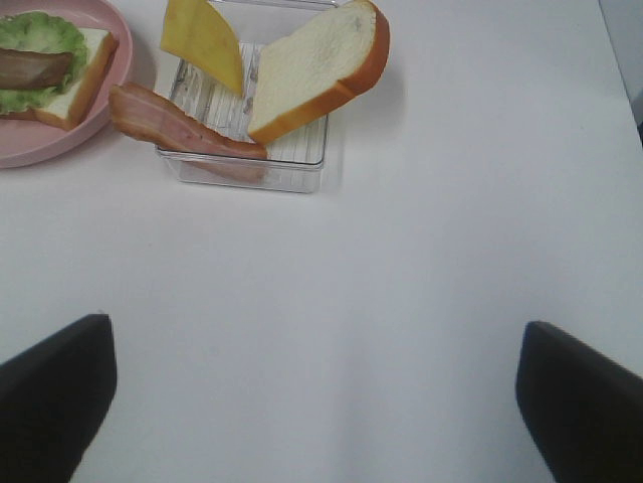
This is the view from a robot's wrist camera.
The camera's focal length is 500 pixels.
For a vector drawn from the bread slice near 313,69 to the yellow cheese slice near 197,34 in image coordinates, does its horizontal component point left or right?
Left.
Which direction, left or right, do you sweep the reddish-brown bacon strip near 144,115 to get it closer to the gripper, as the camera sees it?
Right.
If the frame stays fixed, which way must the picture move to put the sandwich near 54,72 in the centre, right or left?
Right.
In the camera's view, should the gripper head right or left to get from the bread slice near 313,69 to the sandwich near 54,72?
Left.
